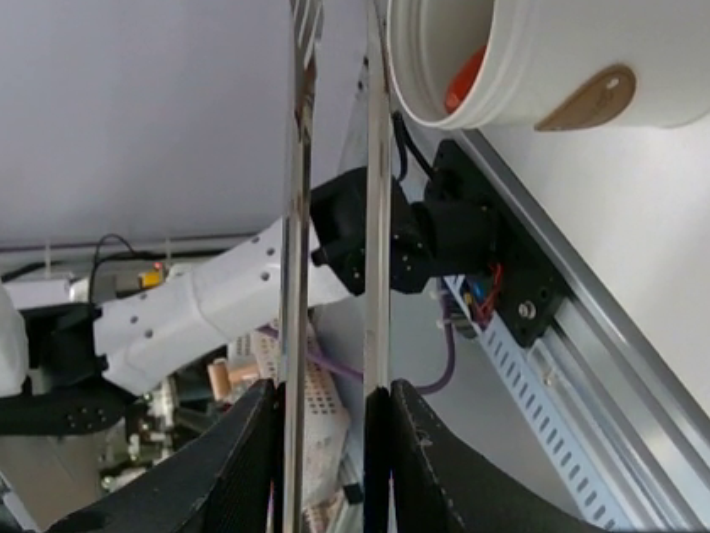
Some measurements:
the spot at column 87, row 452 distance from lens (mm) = 719
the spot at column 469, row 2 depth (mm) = 361
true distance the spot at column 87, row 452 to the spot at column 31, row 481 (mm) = 187
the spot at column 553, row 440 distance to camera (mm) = 492
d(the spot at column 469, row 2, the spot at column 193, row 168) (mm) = 496
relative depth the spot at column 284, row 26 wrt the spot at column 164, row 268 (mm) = -134
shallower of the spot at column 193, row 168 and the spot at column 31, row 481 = spot at column 31, row 481
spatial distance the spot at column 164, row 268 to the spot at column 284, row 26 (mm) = 332
